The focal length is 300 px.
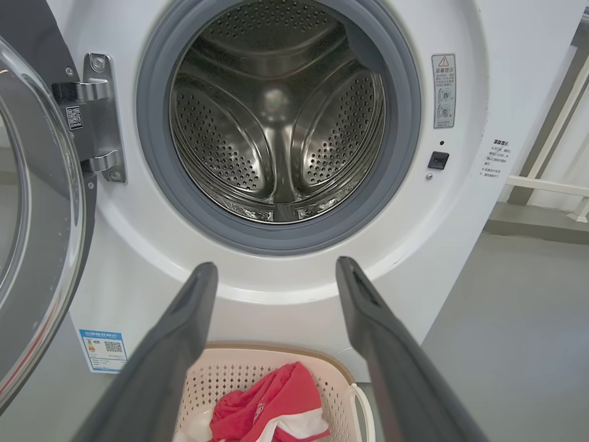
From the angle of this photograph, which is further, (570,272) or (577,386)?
(570,272)

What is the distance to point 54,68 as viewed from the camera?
0.22 meters

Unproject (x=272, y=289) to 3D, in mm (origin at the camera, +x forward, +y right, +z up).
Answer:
(445, -33, -101)

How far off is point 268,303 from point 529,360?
2.120ft

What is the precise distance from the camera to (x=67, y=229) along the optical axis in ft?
0.66

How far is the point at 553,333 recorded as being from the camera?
762 millimetres

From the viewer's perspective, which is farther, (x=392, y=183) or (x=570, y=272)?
(x=570, y=272)

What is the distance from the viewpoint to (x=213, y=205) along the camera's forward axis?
1.257 feet

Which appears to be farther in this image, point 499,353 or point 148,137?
point 499,353

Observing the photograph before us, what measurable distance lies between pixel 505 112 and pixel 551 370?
0.65 m

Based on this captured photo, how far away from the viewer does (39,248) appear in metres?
0.22

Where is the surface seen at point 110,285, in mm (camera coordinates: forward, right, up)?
(397, -250, -88)

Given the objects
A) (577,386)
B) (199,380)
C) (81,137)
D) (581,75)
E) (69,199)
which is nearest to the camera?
(69,199)

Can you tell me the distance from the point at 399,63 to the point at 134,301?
0.45 m

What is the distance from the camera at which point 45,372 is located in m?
0.51

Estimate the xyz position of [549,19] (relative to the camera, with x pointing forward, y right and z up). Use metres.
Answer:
(0.283, 0.251, 0.198)

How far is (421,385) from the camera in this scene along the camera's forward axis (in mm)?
61

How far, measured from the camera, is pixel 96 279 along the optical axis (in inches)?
15.35

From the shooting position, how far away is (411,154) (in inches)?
14.06

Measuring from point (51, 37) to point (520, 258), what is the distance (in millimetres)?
1348

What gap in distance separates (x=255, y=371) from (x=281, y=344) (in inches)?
2.32

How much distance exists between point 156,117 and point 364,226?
11.24 inches

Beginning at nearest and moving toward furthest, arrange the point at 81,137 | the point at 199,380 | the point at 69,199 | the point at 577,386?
the point at 69,199 < the point at 81,137 < the point at 199,380 < the point at 577,386
